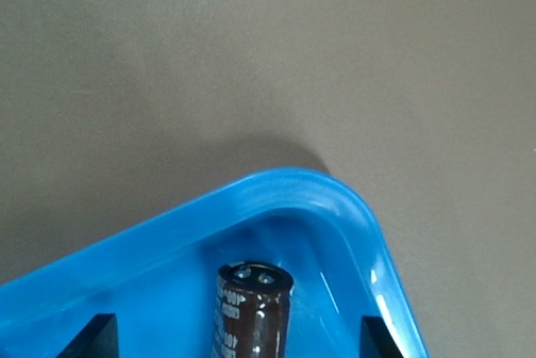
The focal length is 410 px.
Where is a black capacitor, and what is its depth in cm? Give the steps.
Position in the image: (253, 290)
Edges: (212, 345), (284, 351)
Size in pixels = √((284 - 212)² + (351 - 345)²) = 72 px
Actual size ≈ 2.7 cm
Depth = focal length · actual size / size in pixels = 410 · 2.7 / 72 = 15.4 cm
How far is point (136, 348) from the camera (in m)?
0.174
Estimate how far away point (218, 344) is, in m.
0.150
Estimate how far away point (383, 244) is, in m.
0.144
